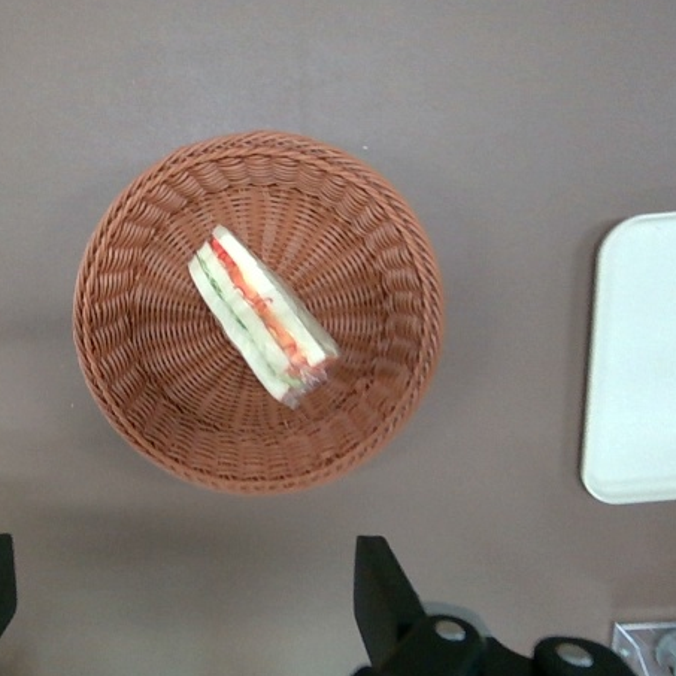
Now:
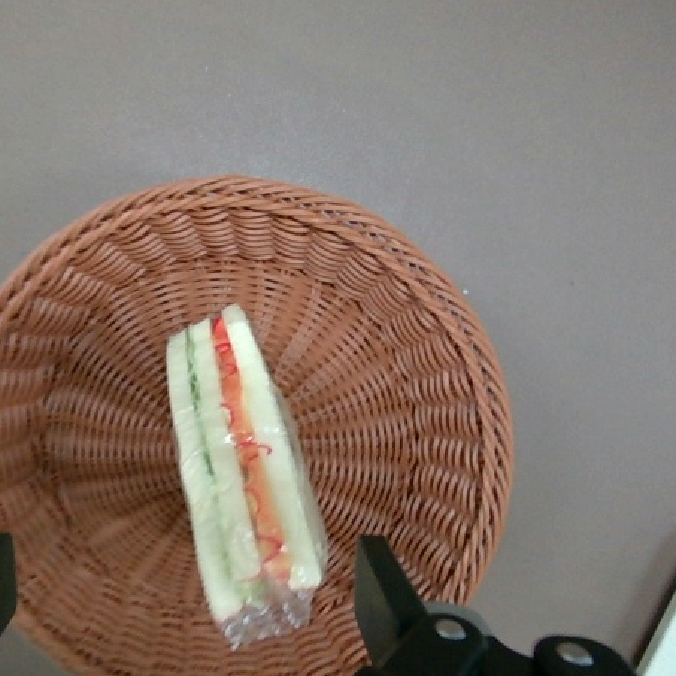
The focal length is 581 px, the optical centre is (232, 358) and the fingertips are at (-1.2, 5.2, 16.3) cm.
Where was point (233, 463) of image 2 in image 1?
[253, 315]
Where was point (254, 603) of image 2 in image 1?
[294, 382]
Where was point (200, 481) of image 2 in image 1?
[239, 333]
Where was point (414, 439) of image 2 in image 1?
[372, 259]
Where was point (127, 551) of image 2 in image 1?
[223, 409]
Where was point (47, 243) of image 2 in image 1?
[91, 240]
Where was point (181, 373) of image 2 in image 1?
[204, 282]
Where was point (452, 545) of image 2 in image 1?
[418, 314]
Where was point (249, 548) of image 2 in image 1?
[278, 353]
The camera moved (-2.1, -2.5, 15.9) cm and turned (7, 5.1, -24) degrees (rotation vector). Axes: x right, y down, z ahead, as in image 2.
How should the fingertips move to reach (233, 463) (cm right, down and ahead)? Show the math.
Match in image 1: (253, 315)
Lens distortion: small
With the camera's turn undone = (253, 315) rotated by (-7, -5.1, 24) degrees = (204, 386)
Shift in y = 386 − 463 = -77 px
Pixels from centre = 386 − 358 = 28 px
Depth = (focal length × move down − pixels from centre × move ahead) ÷ shift = (581 × (-2.5) − 28 × 15.9) ÷ (-77) = (-1452.5 − 445.2) ÷ (-77) = -1897.7 ÷ (-77) = 24.6 cm
Right of the camera = (x − centre x) × depth ÷ focal length = (233 − 232) × 24.6 ÷ 581 = 0.0 cm
Down from the camera = (y − centre y) × depth ÷ focal length = (463 − 358) × 24.6 ÷ 581 = 4.4 cm
Offset = (right, down, depth) − fingertips = (0.0, 4.4, 24.6) − (-1.2, 5.2, 16.3) = (1.2, -0.8, 8.3) cm
Between the fingers? no
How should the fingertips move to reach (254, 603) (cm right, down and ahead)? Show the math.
Match in image 1: (294, 382)
Lens distortion: small
With the camera's turn undone = (294, 382) rotated by (-7, -5.1, 24) degrees = (214, 464)
Shift in y = 464 − 603 = -139 px
Pixels from centre = 464 − 358 = 106 px
Depth = (focal length × move down − pixels from centre × move ahead) ÷ shift = (581 × (-2.5) − 106 × 15.9) ÷ (-139) = (-1452.5 − 1685.4) ÷ (-139) = -3137.9 ÷ (-139) = 22.6 cm
Right of the camera = (x − centre x) × depth ÷ focal length = (254 − 232) × 22.6 ÷ 581 = 0.9 cm
Down from the camera = (y − centre y) × depth ÷ focal length = (603 − 358) × 22.6 ÷ 581 = 9.5 cm
Offset = (right, down, depth) − fingertips = (0.9, 9.5, 22.6) − (-1.2, 5.2, 16.3) = (2.1, 4.3, 6.3) cm
Between the fingers? no
